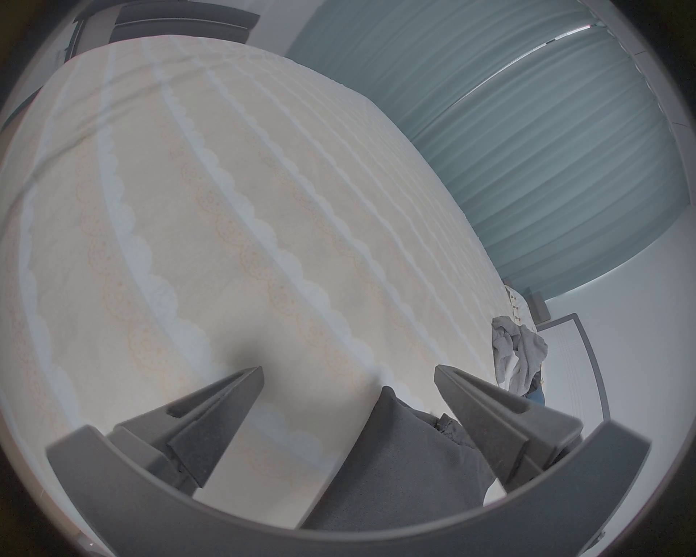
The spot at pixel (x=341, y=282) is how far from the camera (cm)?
Roughly 15.5cm from the viewpoint.
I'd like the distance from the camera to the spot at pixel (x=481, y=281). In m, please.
Its depth is about 0.518m.
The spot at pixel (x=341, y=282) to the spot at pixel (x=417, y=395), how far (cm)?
About 13.2cm.
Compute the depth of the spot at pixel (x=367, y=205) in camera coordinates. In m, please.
Estimated at 0.231m.
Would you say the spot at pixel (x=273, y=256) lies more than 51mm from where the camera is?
yes
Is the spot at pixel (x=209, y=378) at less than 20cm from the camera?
yes
